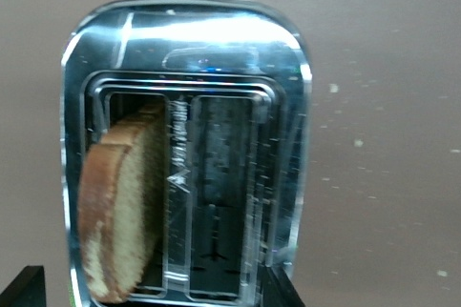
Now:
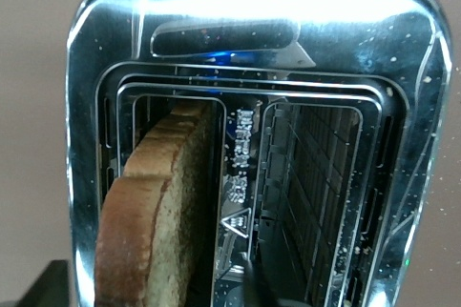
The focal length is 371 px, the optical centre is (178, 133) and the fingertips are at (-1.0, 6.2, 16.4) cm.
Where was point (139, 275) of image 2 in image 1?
[107, 200]
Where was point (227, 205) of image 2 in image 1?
[172, 167]
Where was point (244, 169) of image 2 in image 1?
[183, 142]
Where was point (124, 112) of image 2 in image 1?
[101, 105]
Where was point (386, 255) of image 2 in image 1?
[282, 201]
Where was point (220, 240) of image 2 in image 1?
[170, 195]
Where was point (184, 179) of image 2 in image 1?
[145, 155]
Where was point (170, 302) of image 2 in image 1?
[135, 243]
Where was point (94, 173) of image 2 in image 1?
[80, 148]
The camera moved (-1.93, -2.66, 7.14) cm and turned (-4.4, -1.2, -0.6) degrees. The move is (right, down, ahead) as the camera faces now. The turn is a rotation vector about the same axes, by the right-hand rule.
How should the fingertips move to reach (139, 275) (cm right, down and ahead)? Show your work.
In image 1: (107, 200)
Lens distortion: small
With the camera's turn undone = (107, 200) rotated by (4.4, 1.2, 0.6) degrees = (115, 170)
Shift in y = 170 - 275 = -105 px
Pixels from centre = 170 - 133 = 37 px
Depth = (focal length * move down - pixels from centre * move ahead) / shift = (371 * (-2.66) - 37 * 7.14) / (-105) = (-986.86 - 264.18) / (-105) = -1251.04 / (-105) = 11.9 cm
Right of the camera = (x - centre x) * depth / focal length = (139 - 178) * 11.9 / 371 = -1.3 cm
Down from the camera = (y - centre y) * depth / focal length = (275 - 133) * 11.9 / 371 = 4.6 cm
From the fingertips = (right, down, depth) - fingertips = (-1.3, 4.6, 11.9) - (-1.0, 6.2, 16.4) = (-0.3, -1.6, -4.5) cm
Would closing now pinch that exact spot? no
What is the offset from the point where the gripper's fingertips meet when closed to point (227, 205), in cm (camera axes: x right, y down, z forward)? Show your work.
In image 1: (172, 167)
Lens distortion: small
With the camera's turn undone = (172, 167) rotated by (4.4, 1.2, 0.6) degrees = (180, 138)
Shift in y = 138 - 205 = -67 px
Pixels from centre = 138 - 133 = 5 px
Depth = (focal length * move down - pixels from centre * move ahead) / shift = (371 * (-2.66) - 5 * 7.14) / (-67) = (-986.86 - 35.7) / (-67) = -1022.56 / (-67) = 15.3 cm
Right of the camera = (x - centre x) * depth / focal length = (227 - 178) * 15.3 / 371 = 2.0 cm
Down from the camera = (y - centre y) * depth / focal length = (205 - 133) * 15.3 / 371 = 3.0 cm
From the fingertips = (right, down, depth) - fingertips = (2.0, 3.0, 15.3) - (-1.0, 6.2, 16.4) = (3.0, -3.2, -1.1) cm
Would closing now pinch that exact spot? no
